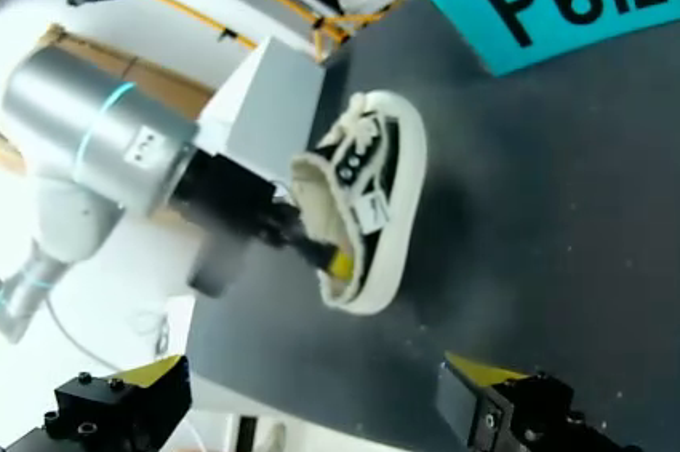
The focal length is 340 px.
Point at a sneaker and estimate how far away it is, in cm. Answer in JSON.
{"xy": [356, 187], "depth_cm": 31.2}
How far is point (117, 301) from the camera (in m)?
1.394
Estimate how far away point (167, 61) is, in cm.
164.7
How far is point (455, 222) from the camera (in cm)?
29.4
